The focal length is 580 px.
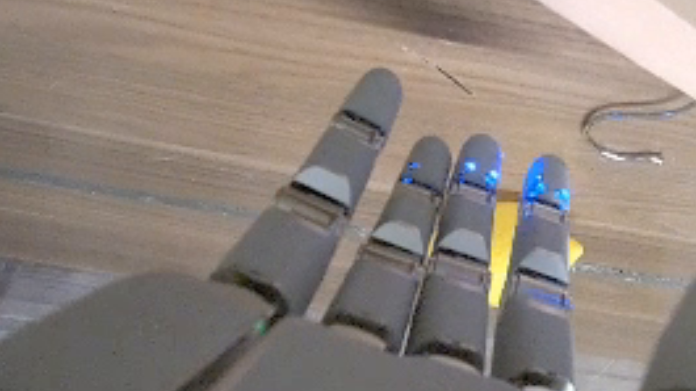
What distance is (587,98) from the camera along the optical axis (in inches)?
9.23

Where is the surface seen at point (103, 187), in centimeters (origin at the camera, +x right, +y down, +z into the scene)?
(-16.5, -0.4, 47.8)

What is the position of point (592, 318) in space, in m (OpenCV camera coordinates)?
(0.223, 0.105, 0.496)

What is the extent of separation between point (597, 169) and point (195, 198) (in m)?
0.28

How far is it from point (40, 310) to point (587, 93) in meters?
0.66

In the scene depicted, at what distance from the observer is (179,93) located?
0.32 m

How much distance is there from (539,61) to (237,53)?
0.13 metres

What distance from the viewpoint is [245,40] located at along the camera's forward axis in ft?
0.89

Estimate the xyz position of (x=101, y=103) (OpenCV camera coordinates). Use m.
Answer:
(-0.123, -0.044, 0.357)

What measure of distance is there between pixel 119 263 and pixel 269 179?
0.33m

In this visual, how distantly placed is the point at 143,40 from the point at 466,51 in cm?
14.6

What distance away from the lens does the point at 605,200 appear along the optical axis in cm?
30.5

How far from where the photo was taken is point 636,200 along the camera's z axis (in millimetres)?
296

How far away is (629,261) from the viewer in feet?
1.21

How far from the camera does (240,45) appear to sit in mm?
275

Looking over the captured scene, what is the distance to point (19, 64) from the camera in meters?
0.34

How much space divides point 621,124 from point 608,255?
0.15 meters

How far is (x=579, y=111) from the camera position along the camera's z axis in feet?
0.80
